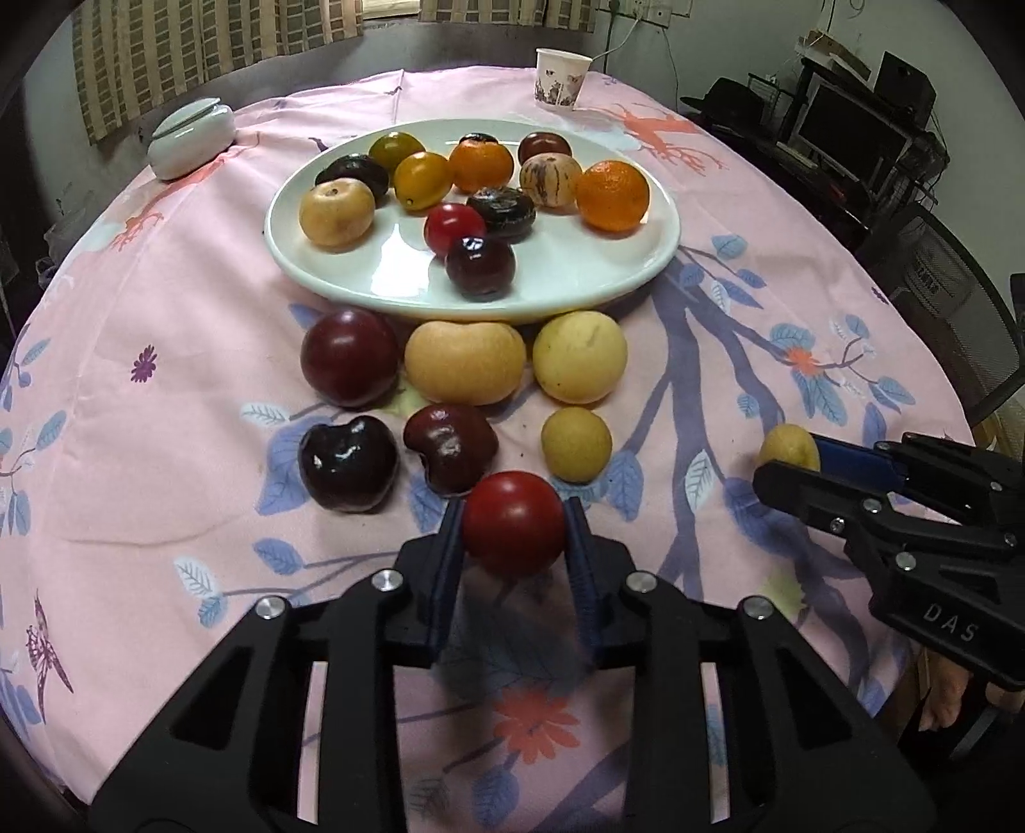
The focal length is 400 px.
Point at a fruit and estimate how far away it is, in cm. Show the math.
Location: (582, 348)
Edges: (532, 357), (626, 357)
Size in the image = 626 - 532 = 94 px
Actual size ~ 3.7 cm
Distance from the camera = focal length * actual size / size in the image = 400 * 3.7 / 94 = 15.7 cm
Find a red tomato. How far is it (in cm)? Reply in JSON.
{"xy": [514, 525], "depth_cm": 10.3}
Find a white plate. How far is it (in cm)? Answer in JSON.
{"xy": [567, 267], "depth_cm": 20.7}
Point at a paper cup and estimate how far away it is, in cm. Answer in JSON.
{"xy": [560, 70], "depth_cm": 35.0}
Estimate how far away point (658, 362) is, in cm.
18.3
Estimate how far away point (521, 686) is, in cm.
10.3
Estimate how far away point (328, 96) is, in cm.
43.0
